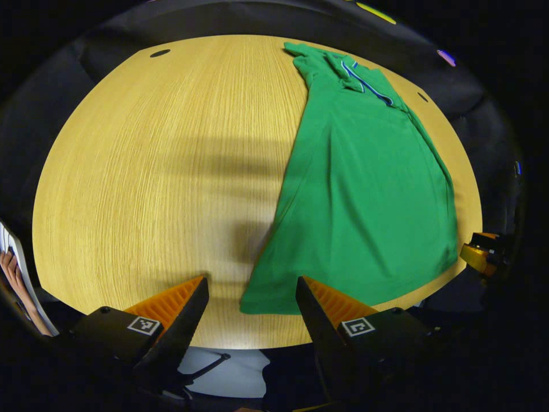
The distance between the camera and the spot at pixel (242, 106) comes out to 21.6 cm.
Seen from the camera, the spot at pixel (158, 171) lies at a depth of 17.9 cm.
The camera is separated from the spot at pixel (280, 91) by 23.4 cm.
The spot at pixel (190, 127) has a depth from the camera of 19.6 cm.
From the lens, the spot at pixel (210, 237) is about 17.8 cm away.
